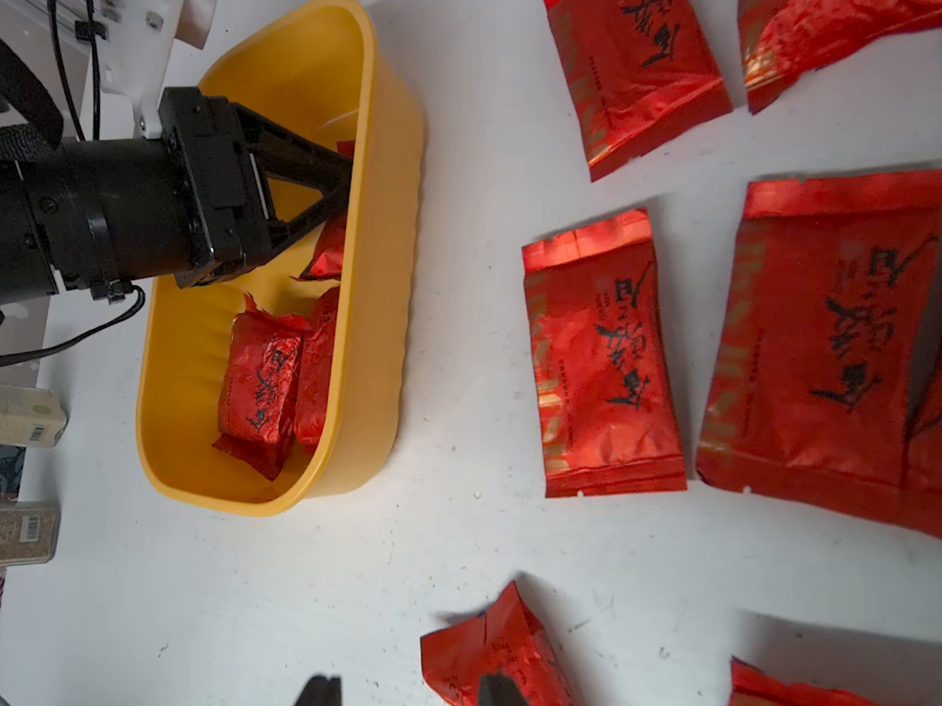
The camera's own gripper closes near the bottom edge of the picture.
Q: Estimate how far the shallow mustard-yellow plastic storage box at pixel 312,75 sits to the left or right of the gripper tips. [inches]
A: It's 2.2 inches left.
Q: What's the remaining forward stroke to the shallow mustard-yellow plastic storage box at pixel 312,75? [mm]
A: I'd say 282 millimeters.
